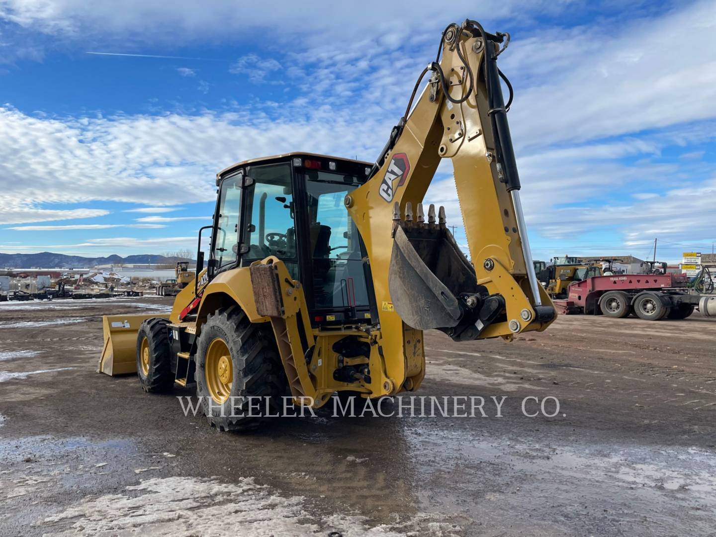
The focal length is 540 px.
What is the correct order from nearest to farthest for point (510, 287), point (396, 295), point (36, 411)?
point (510, 287) → point (396, 295) → point (36, 411)

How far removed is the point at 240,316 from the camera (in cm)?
502

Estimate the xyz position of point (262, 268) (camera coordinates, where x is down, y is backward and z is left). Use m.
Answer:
(0.00, -4.69, 0.83)

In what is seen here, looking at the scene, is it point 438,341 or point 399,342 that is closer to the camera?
point 399,342

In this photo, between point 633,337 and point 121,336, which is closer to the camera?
point 121,336

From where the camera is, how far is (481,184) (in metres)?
3.83

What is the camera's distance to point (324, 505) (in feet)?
11.8

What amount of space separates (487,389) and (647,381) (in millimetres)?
2621

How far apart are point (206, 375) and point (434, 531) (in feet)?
9.94

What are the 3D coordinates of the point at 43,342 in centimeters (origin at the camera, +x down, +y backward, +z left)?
(173, -1251, 731)

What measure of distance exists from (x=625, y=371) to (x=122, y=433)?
298 inches

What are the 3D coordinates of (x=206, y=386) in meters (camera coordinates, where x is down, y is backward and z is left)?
(1.19, -5.45, 1.54)

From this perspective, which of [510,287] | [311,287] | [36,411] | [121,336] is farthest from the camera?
[121,336]

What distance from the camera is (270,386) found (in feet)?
16.0

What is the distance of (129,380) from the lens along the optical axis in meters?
7.96

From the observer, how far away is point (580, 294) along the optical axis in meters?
19.8

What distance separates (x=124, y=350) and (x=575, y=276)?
22.2 m

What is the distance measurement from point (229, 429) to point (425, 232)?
8.47ft

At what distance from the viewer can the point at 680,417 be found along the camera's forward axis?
5.91 meters

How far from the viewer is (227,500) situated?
366 centimetres

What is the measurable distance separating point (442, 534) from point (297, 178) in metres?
3.31

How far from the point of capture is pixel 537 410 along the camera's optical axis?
20.4 feet

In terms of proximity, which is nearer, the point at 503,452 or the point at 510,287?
the point at 510,287
